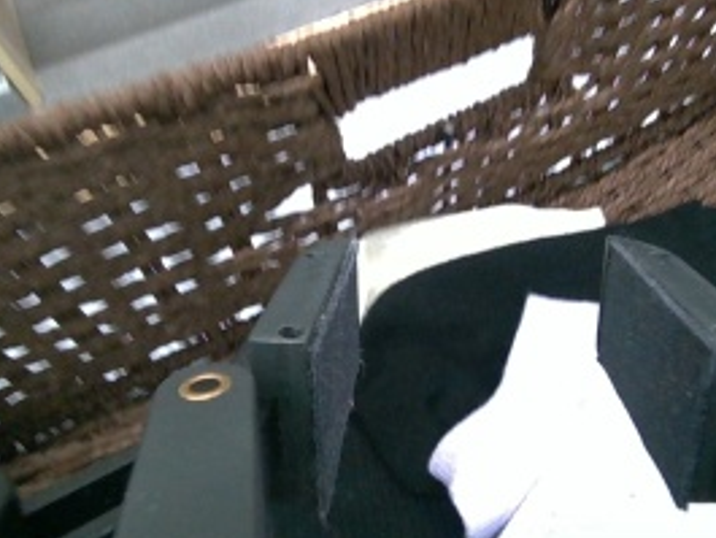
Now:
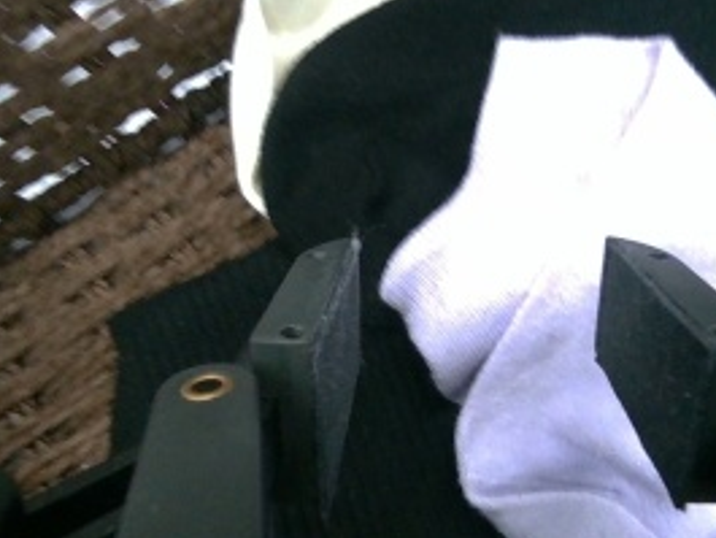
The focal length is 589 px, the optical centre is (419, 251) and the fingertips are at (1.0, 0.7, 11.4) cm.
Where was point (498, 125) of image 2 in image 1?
[524, 354]
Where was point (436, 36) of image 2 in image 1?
[484, 288]
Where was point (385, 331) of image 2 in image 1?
[428, 497]
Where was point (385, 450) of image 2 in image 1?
out of view
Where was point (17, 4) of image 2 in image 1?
[222, 236]
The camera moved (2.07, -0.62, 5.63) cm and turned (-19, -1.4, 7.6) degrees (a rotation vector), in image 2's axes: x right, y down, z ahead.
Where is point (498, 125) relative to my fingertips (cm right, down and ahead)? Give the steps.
Match in image 1: (524, 354)
Lens distortion: small
With the camera's turn undone = (524, 354) rotated by (19, 1.4, -7.6) degrees = (539, 141)
Shift in x = 539 - 498 = 41 px
Pixels from centre = 539 - 419 = 120 px
Depth = (focal length * move right - pixels from centre * move ahead) / shift = (589 * 2.07 - 120 * 5.63) / 41 = (1219.23 - 675.6) / 41 = 543.63 / 41 = 13.3 cm
Right of the camera = (x - centre x) * depth / focal length = (498 - 419) * 13.3 / 589 = 1.8 cm
Down from the camera = (y - centre y) * depth / focal length = (125 - 251) * 13.3 / 589 = -2.8 cm
From the fingertips = (right, down, depth) - fingertips = (1.8, -2.8, 13.3) - (1.0, 0.7, 11.4) = (0.8, -3.5, 1.9) cm
Is that point where the fingertips would close? no
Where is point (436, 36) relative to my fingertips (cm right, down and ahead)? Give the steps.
Match in image 1: (484, 288)
Lens distortion: small
With the camera's turn undone = (484, 288) rotated by (19, 1.4, -7.6) degrees = (493, 79)
Shift in x = 493 - 436 = 57 px
Pixels from centre = 493 - 419 = 74 px
Depth = (focal length * move right - pixels from centre * move ahead) / shift = (589 * 2.07 - 74 * 5.63) / 57 = (1219.23 - 416.62) / 57 = 802.61 / 57 = 14.1 cm
Right of the camera = (x - centre x) * depth / focal length = (436 - 419) * 14.1 / 589 = 0.4 cm
Down from the camera = (y - centre y) * depth / focal length = (36 - 251) * 14.1 / 589 = -5.1 cm
From the fingertips = (right, down, depth) - fingertips = (0.4, -5.1, 14.1) - (1.0, 0.7, 11.4) = (-0.6, -5.8, 2.7) cm
Is that point where the fingertips would close? no
